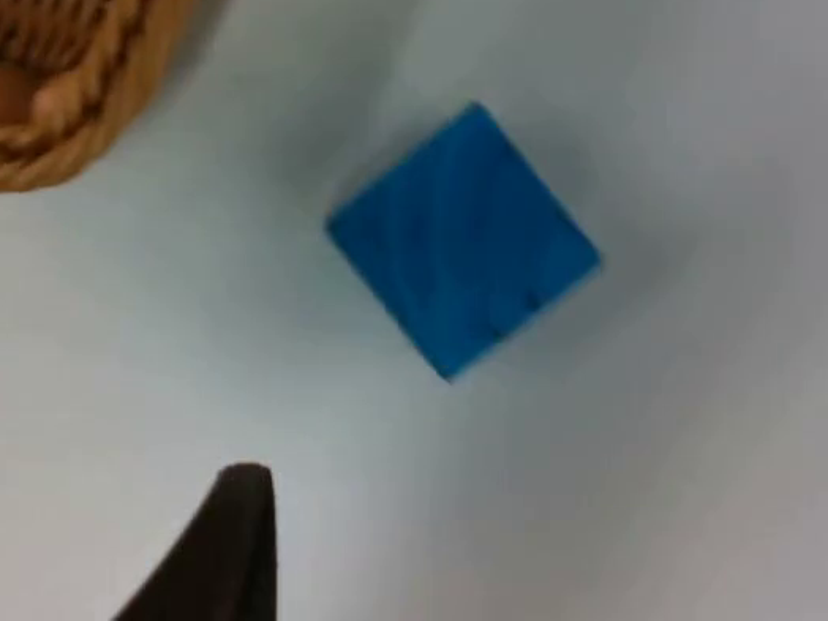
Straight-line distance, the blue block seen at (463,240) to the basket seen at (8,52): 5 inches.
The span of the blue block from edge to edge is 2 inches.
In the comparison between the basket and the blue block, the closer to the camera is the blue block.
